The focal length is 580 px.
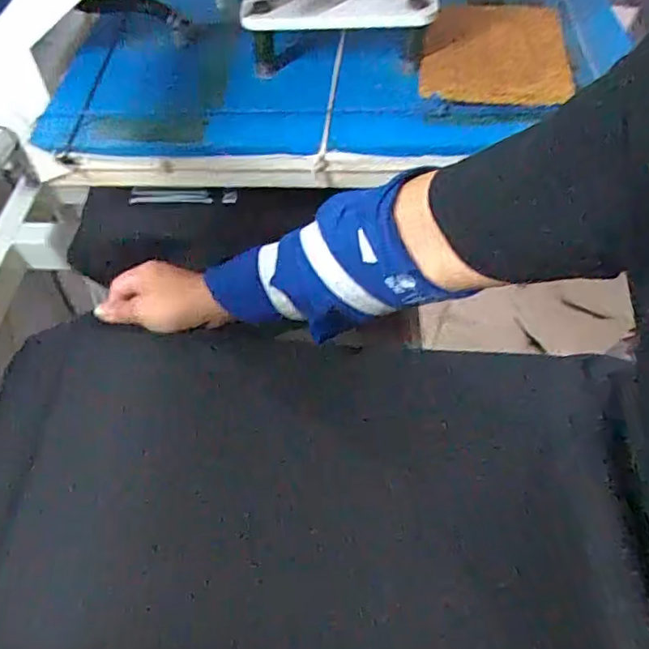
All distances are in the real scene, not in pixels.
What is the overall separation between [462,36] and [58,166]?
446 millimetres

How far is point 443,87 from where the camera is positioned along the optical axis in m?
0.560

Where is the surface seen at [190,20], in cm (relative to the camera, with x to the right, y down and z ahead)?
(-14.6, -33.5, 59.5)

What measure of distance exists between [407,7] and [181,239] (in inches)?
13.65

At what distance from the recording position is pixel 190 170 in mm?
562

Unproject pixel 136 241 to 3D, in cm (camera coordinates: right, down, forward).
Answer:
(-22.1, -9.8, 65.2)

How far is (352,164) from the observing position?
21.68 inches

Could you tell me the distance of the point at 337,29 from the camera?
55.8 cm

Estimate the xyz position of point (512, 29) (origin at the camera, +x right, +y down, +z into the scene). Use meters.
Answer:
(0.204, -0.322, 0.624)

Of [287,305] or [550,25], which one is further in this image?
[550,25]

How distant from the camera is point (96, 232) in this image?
0.629 meters

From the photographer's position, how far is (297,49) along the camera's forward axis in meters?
0.578

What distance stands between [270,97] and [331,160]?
0.148 metres

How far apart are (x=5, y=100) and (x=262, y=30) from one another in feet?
1.109

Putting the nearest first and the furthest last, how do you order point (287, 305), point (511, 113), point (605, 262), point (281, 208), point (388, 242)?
point (605, 262) → point (388, 242) → point (287, 305) → point (511, 113) → point (281, 208)

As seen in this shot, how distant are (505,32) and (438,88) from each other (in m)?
0.134

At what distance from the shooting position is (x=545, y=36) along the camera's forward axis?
2.027 ft

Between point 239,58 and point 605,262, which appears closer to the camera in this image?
point 605,262

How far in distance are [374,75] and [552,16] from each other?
232mm

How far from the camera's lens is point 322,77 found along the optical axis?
61.6cm

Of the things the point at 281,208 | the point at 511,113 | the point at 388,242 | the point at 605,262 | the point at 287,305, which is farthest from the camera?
the point at 281,208

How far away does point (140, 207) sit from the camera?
0.678 meters
